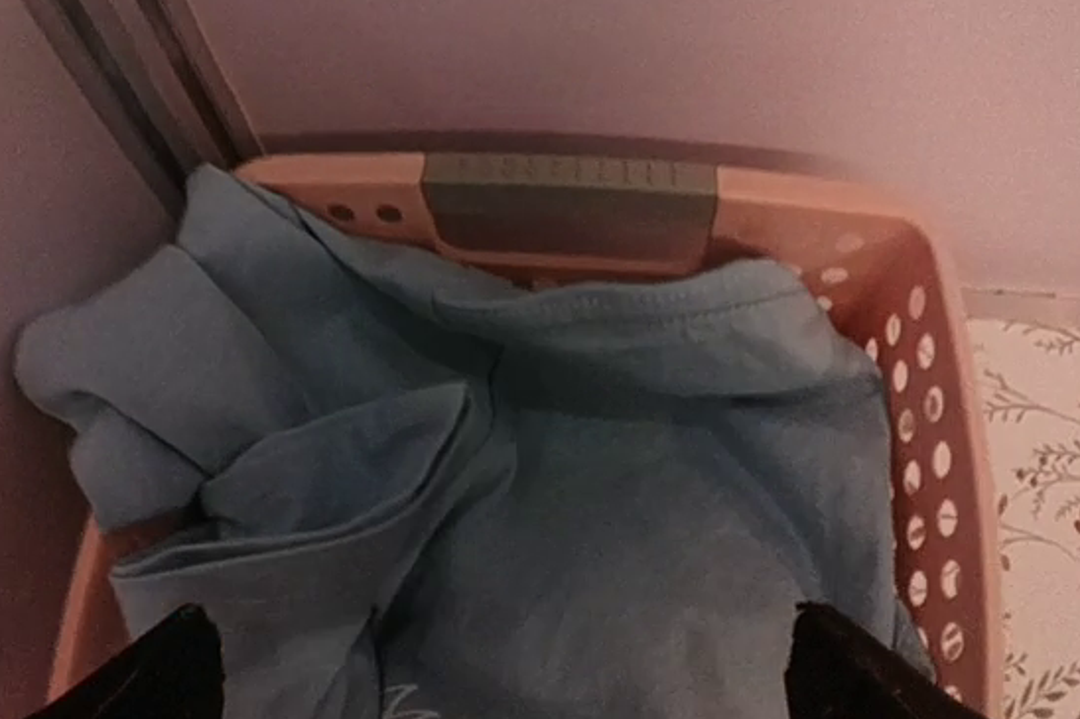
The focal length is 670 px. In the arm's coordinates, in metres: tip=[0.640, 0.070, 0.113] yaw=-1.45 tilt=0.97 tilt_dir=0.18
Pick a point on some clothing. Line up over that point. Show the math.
Clothing: at (511, 540)
Spot straight below the gripper: (532, 654)
Gap right in the image ≈ -0.006 m
Gap up in the image ≈ 0.035 m
Image right, in the arm's axes = (cos(yaw), sin(yaw)) = (cos(-1.45), sin(-1.45)) = (0.121, -0.993)
Image up, in the arm's axes = (-sin(yaw), cos(yaw)) = (0.993, 0.121)
Move = gap right × image right + gap up × image up = -0.006 × (0.121, -0.993) + 0.035 × (0.993, 0.121) = (0.034, 0.010) m
Goal = tip + move = (0.640, 0.070) + (0.034, 0.010) = (0.674, 0.080) m
Length of the move = √(0.034² + 0.010²) = 0.035 m
Lined up to begin with (within 0.02 m)? 0.035 ≥ 0.02, so no
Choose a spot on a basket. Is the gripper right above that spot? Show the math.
Basket: at (607, 219)
Spot straight below the gripper: (532, 654)
Gap right in the image ≈ 0.025 m
Gap up in the image ≈ 0.107 m
Image right, in the arm's axes = (cos(yaw), sin(yaw)) = (cos(-1.45), sin(-1.45)) = (0.121, -0.993)
Image up, in the arm's axes = (-sin(yaw), cos(yaw)) = (0.993, 0.121)
Move = gap right × image right + gap up × image up = 0.025 × (0.121, -0.993) + 0.107 × (0.993, 0.121) = (0.109, -0.012) m
Goal = tip + move = (0.640, 0.070) + (0.109, -0.012) = (0.749, 0.058) m
Length of the move = √(0.109² + (-0.012)²) = 0.110 m
Lined up (within 0.02 m)? 0.110 ≥ 0.02, so no
